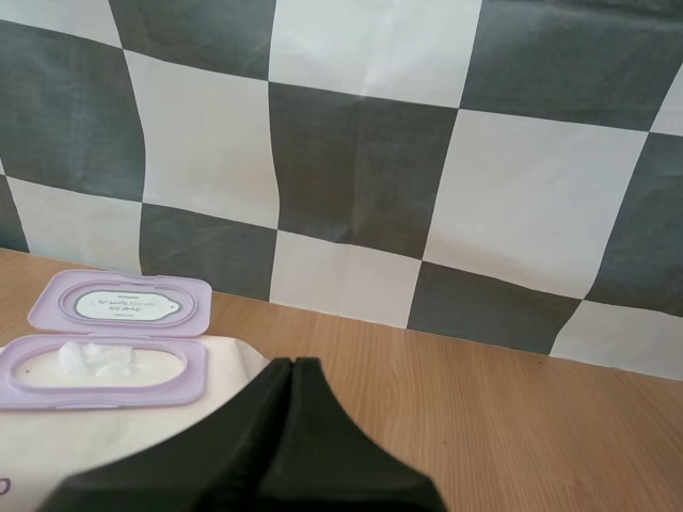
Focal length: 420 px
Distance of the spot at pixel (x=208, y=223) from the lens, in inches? 18 in
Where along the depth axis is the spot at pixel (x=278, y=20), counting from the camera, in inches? 13 in
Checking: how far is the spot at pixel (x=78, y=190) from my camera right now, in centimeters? 45 cm
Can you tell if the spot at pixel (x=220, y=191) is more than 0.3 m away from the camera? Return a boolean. True
